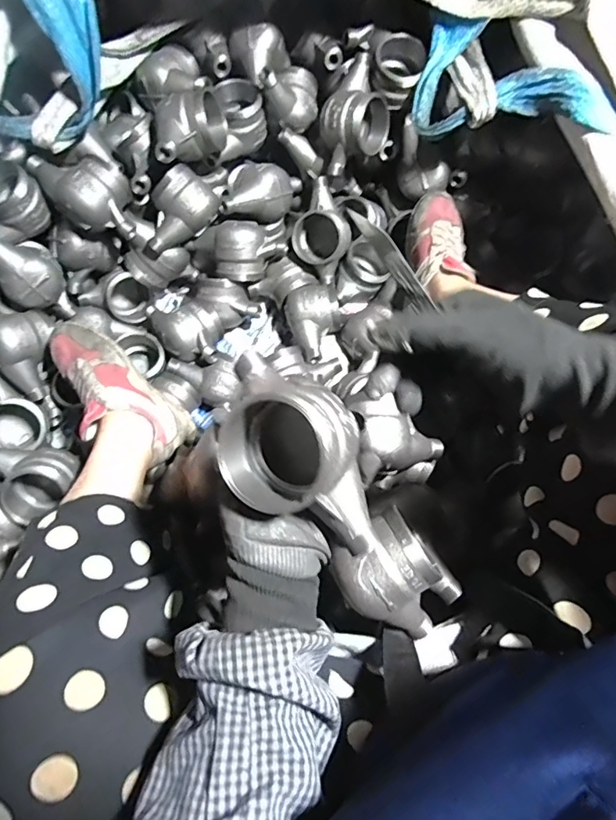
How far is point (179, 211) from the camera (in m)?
0.69
